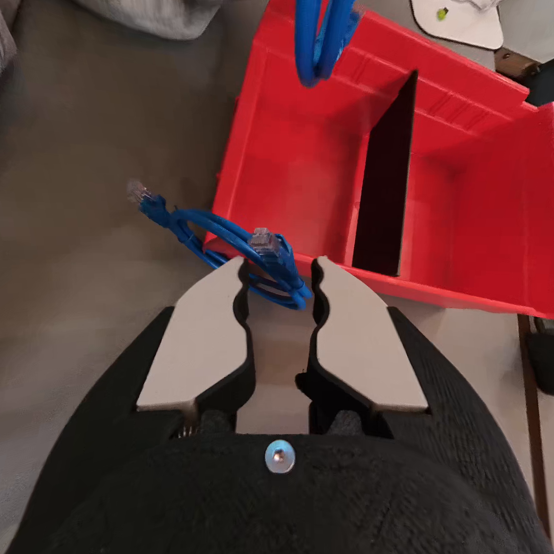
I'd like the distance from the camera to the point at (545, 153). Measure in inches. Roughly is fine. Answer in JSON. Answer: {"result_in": 9}
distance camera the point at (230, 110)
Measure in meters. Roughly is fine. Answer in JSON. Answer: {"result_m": 0.28}
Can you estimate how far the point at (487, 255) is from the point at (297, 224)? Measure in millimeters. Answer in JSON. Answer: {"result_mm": 207}
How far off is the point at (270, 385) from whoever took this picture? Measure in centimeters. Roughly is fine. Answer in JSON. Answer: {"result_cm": 24}
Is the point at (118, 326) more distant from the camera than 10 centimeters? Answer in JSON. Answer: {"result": true}
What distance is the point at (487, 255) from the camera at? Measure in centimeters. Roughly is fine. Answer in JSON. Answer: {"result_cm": 27}
